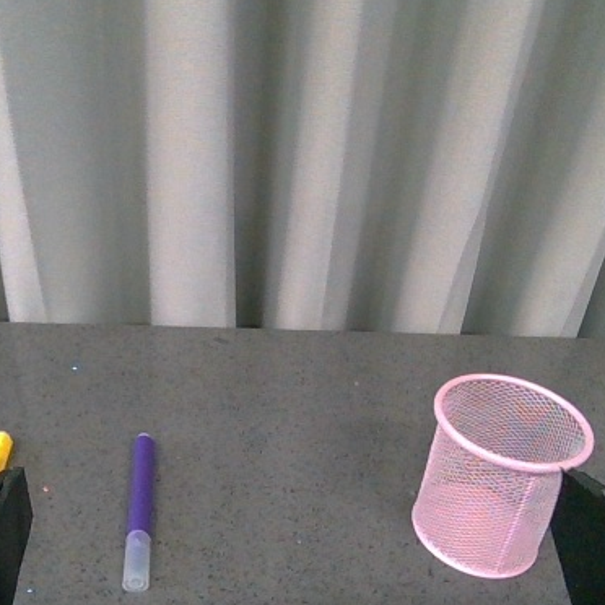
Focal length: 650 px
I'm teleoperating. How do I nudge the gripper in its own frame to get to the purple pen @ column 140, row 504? Left by 0.065 m / down by 0.230 m / forward by 0.248 m.
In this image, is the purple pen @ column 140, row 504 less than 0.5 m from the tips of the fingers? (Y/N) Y.
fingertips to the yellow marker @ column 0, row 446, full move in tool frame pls Left by 0.173 m / down by 0.224 m / forward by 0.303 m.
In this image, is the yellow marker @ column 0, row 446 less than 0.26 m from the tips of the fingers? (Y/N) N.
